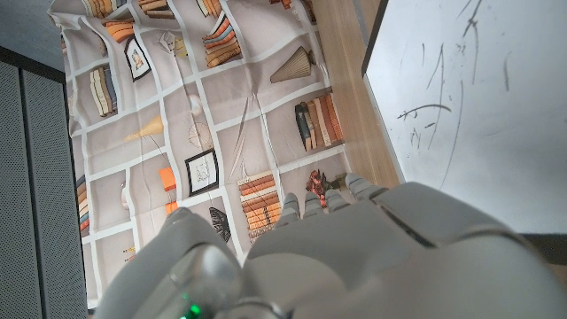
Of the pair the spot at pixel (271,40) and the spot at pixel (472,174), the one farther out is the spot at pixel (271,40).
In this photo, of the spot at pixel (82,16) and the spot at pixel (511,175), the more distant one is the spot at pixel (82,16).
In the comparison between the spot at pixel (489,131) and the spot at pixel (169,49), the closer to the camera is the spot at pixel (489,131).
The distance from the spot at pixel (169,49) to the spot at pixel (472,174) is 72.9 centimetres.
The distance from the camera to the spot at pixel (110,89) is 66.1 centimetres.
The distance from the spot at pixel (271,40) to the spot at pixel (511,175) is 59.7 centimetres.
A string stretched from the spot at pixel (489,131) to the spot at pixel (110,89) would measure 90.4 centimetres.
